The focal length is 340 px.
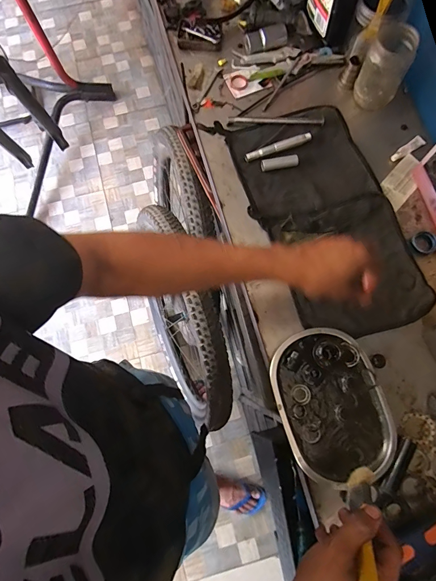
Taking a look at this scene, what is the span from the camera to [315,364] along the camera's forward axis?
1.711 ft

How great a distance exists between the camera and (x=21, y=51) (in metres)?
1.708

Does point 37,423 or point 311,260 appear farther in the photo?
point 311,260

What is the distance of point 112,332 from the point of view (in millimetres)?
1401

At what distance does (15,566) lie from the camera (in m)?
0.170

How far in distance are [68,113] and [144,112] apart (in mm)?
357

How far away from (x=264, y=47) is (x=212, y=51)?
104 millimetres

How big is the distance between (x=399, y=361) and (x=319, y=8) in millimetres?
657

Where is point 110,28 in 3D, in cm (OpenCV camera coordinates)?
(-55.0, -135.0, 175.3)

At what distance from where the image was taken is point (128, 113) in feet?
5.370

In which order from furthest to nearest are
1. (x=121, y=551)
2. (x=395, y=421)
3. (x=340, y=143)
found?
(x=340, y=143) → (x=395, y=421) → (x=121, y=551)

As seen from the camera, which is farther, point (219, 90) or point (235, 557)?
point (235, 557)

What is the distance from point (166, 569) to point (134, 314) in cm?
111.4

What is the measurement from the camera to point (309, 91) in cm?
66.7

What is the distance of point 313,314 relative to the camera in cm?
55.2

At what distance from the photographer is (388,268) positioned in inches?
22.47

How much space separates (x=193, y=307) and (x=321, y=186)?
1.166ft

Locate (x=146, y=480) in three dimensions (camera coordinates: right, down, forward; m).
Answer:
(-0.064, 0.169, 0.303)

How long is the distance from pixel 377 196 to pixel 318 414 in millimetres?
389

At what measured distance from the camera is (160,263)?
0.380 m

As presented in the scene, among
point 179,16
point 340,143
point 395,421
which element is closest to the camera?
point 395,421

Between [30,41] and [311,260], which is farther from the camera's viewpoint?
[30,41]

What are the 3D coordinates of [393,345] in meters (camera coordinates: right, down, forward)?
(0.280, 0.088, 0.545)
